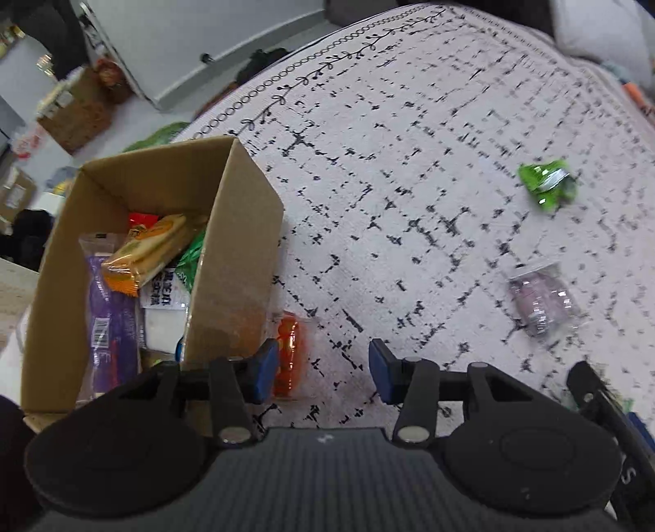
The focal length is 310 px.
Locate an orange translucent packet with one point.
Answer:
(289, 354)

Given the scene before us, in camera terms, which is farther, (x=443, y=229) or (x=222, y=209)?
(x=443, y=229)

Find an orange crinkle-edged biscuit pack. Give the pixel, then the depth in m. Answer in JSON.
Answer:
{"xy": [143, 253], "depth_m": 0.173}

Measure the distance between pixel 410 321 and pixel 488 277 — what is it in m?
0.065

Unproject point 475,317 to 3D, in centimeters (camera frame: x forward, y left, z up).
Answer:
(18.6, -10.1, -3.0)

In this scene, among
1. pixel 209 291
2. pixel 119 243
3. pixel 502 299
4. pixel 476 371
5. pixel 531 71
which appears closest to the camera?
pixel 476 371

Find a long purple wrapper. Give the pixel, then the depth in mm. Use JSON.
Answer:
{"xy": [111, 323], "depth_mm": 175}

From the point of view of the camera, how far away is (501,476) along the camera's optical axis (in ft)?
0.135

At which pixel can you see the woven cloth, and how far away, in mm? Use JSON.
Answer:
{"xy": [409, 204], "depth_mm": 218}

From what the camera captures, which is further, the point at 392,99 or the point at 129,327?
the point at 392,99

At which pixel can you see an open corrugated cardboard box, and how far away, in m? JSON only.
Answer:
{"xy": [242, 253], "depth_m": 0.156}

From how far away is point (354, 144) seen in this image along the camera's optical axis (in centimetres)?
24.3

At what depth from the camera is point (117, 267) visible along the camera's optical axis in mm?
161

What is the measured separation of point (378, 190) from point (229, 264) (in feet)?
0.433

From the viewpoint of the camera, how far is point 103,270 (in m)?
0.165

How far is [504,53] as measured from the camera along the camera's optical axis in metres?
0.262

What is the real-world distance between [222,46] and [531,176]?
1.275 m

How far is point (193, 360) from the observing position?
0.391ft

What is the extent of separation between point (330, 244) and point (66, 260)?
0.208m

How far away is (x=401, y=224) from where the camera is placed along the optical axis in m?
0.213

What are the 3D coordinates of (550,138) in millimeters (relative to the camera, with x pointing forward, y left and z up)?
(217, -224, 132)

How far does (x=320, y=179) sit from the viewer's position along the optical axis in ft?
0.786
